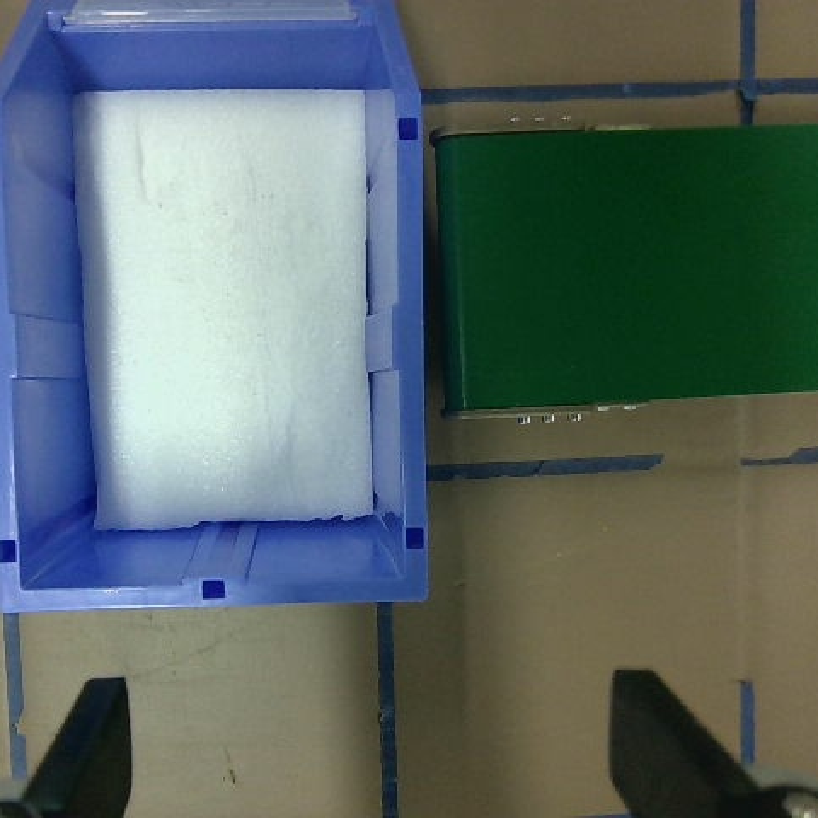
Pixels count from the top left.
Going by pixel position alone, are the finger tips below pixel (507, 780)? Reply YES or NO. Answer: NO
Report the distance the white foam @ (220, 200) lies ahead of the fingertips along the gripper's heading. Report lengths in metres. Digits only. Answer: 0.326
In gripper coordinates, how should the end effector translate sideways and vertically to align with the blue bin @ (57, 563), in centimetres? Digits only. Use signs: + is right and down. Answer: [-14.1, 4.9]
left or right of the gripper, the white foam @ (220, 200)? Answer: left
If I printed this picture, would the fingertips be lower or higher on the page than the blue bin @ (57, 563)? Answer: lower
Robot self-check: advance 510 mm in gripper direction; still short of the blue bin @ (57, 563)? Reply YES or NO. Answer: NO
